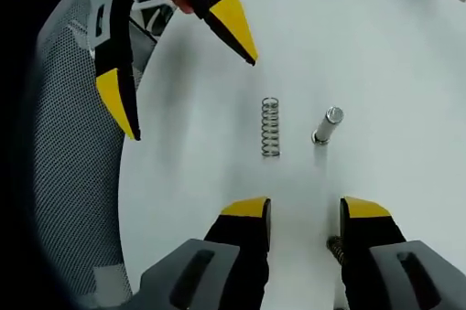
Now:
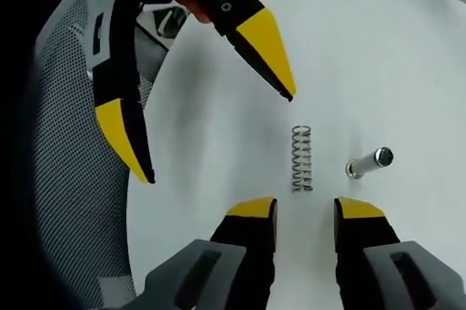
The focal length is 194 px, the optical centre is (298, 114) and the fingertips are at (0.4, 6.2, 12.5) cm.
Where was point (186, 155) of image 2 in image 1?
[171, 130]
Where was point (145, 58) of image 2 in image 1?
[136, 50]
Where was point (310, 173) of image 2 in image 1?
[277, 139]
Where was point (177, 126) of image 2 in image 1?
[164, 106]
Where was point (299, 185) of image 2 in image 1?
[268, 151]
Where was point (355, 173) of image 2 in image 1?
[320, 140]
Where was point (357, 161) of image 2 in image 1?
[319, 126]
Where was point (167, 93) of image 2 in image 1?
[155, 80]
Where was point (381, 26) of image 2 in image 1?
[353, 14]
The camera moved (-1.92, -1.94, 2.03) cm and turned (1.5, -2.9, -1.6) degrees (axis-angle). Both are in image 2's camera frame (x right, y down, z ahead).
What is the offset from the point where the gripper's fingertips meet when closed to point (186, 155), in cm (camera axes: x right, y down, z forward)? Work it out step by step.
In image 1: (171, 130)
Lens distortion: too large to triangulate
Depth by eye ≈ 15.3 cm
Right of the camera ≈ -10.3 cm
Down from the camera ≈ 3.7 cm
From the fingertips = (right, down, depth) − fingertips = (-10.3, 3.7, 15.3) − (0.4, 6.2, 12.5) = (-10.7, -2.5, 2.8) cm
Between the fingers? no
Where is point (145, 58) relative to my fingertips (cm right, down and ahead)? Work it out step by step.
In image 1: (136, 50)
Lens distortion: too large to triangulate
Depth by eye ≈ 17.8 cm
Right of the camera ≈ -19.2 cm
Down from the camera ≈ -7.1 cm
From the fingertips = (right, down, depth) − fingertips = (-19.2, -7.1, 17.8) − (0.4, 6.2, 12.5) = (-19.6, -13.3, 5.3) cm
Between the fingers? no
